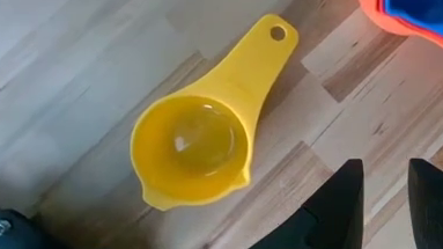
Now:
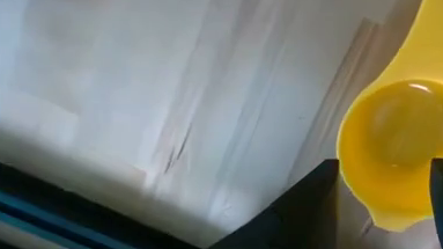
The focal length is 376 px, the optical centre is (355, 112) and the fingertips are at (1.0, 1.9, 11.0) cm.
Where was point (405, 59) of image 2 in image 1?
[206, 82]
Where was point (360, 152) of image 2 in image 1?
[151, 141]
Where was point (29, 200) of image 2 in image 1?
out of view
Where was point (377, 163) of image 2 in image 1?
[163, 156]
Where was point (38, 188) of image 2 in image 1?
out of view
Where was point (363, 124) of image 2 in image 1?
[162, 122]
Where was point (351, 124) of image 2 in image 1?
[150, 118]
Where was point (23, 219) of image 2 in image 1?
out of view
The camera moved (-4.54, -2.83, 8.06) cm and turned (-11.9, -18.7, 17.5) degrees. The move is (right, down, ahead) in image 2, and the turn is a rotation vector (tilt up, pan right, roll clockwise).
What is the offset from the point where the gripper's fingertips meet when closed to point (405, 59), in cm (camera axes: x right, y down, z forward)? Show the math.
In image 1: (206, 82)
Lens distortion: small
Without the rotation = (206, 82) rotated by (11.9, 18.7, -17.5) degrees = (319, 33)
Disparity in x = 319 - 405 = -86 px
Pixels from centre = 319 - 355 = -36 px
Depth = (focal length × move right - pixels from centre × move ahead) / disparity = (376 × (-4.54) - (-36) × 8.06) / (-86) = (-1707.04 - (-290.16)) / (-86) = -1416.88 / (-86) = 16.5 cm
Right of the camera = (x - centre x) × depth / focal length = (405 - 355) × 16.5 / 376 = 2.2 cm
Down from the camera = (y - centre y) × depth / focal length = (59 - 112) × 16.5 / 376 = -2.3 cm
Offset = (right, down, depth) - fingertips = (2.2, -2.3, 16.5) - (1.0, 1.9, 11.0) = (1.2, -4.2, 5.5) cm
Would closing now pinch that exact spot? no
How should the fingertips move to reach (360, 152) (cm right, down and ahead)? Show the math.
In image 1: (151, 141)
Lens distortion: small
Without the rotation = (151, 141) rotated by (11.9, 18.7, -17.5) degrees = (294, 100)
Disparity in x = 294 - 360 = -66 px
Pixels from centre = 294 - 355 = -61 px
Depth = (focal length × move right - pixels from centre × move ahead) / disparity = (376 × (-4.54) - (-61) × 8.06) / (-66) = (-1707.04 - (-491.66)) / (-66) = -1215.38 / (-66) = 18.4 cm
Right of the camera = (x - centre x) × depth / focal length = (360 - 355) × 18.4 / 376 = 0.2 cm
Down from the camera = (y - centre y) × depth / focal length = (152 - 112) × 18.4 / 376 = 2.0 cm
Offset = (right, down, depth) - fingertips = (0.2, 2.0, 18.4) - (1.0, 1.9, 11.0) = (-0.8, 0.1, 7.4) cm
Would closing now pinch that exact spot? no
